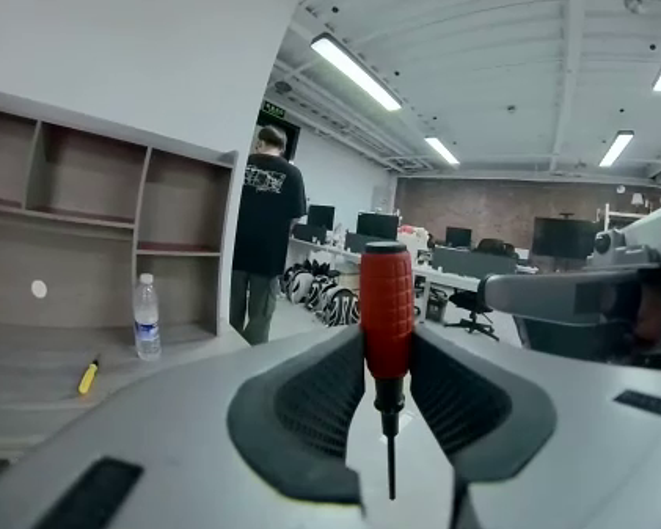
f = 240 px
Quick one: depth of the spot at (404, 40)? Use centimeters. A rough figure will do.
136 cm
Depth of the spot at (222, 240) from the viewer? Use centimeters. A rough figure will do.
69 cm
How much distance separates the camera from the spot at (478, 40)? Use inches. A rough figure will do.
43 in
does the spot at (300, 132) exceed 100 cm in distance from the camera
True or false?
True
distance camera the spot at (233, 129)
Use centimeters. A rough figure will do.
70 cm
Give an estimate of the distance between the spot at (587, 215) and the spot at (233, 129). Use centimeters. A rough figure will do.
503 cm
